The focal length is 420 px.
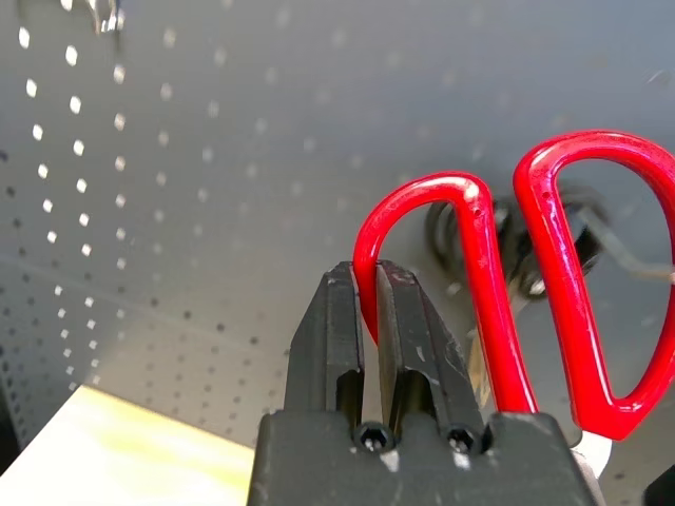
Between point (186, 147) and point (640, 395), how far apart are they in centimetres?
20.7

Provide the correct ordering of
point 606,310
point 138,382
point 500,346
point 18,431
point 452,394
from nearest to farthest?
point 452,394, point 500,346, point 606,310, point 138,382, point 18,431

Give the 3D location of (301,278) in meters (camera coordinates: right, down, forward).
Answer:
(-0.020, 0.014, 0.242)

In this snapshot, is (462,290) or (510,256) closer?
(510,256)

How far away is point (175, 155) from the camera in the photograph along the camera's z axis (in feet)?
0.701

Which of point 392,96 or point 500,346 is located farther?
point 392,96

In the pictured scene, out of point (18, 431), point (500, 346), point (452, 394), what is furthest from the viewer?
point (18, 431)

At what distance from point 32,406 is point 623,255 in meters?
0.492

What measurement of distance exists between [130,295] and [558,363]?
0.273 metres

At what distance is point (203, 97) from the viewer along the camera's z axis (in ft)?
0.636

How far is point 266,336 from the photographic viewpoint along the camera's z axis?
0.274m

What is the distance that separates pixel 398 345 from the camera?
0.086m

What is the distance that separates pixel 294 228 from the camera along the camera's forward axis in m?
0.223

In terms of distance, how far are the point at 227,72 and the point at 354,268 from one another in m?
0.119

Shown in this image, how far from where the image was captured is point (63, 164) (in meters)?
0.231

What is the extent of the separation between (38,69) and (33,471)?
0.912 ft

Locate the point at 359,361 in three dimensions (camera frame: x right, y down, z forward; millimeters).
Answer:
(5, 22, 84)

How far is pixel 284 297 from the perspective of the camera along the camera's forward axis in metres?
0.252

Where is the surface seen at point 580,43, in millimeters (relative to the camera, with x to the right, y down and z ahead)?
(91, -78, 153)

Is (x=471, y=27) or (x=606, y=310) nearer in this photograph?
(x=471, y=27)

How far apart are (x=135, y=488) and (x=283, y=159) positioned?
277 mm

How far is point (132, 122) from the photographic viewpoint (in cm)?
20.8

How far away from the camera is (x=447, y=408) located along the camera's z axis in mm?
72
